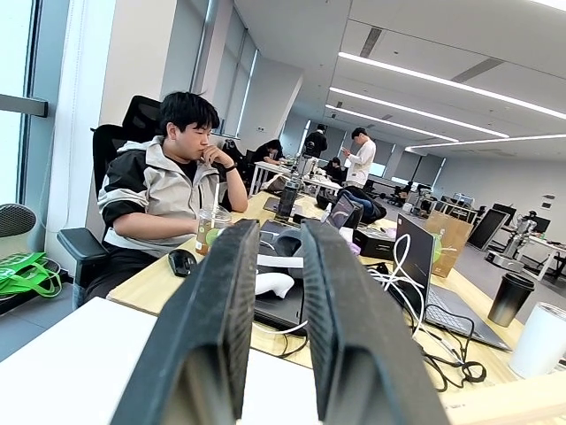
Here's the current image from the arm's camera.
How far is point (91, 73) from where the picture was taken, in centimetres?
113.4
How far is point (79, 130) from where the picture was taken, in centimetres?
119.1
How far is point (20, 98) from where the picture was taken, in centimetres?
111.7
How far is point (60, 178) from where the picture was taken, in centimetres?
125.7
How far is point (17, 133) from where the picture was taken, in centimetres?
119.4
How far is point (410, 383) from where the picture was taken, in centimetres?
4.6
